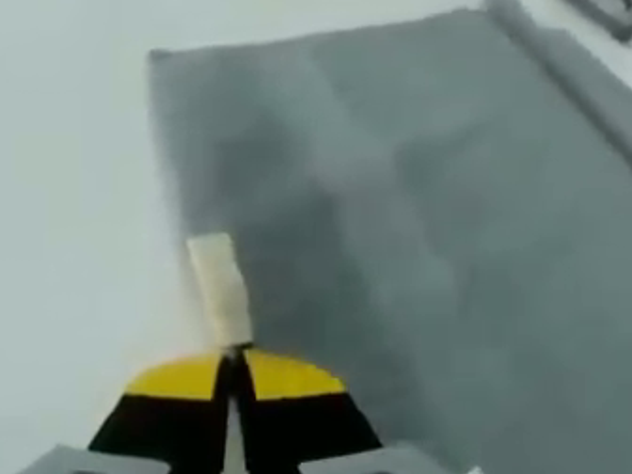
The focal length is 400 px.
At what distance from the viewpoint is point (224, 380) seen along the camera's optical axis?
0.102 meters

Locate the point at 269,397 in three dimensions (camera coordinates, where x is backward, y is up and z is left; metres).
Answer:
(-0.092, -0.039, 0.010)

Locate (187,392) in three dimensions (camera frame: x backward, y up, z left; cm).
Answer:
(-9.0, -3.9, 3.0)

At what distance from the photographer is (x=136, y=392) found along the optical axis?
8.7cm

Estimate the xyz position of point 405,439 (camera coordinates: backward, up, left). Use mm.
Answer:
(-122, -68, -33)

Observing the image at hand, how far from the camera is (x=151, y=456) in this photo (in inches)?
2.59

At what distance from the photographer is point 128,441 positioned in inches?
2.70

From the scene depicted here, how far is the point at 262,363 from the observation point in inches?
4.24

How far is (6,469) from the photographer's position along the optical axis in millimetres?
80

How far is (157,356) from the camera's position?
11.7 cm

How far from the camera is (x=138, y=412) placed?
0.260ft

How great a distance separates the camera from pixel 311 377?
10.4 centimetres
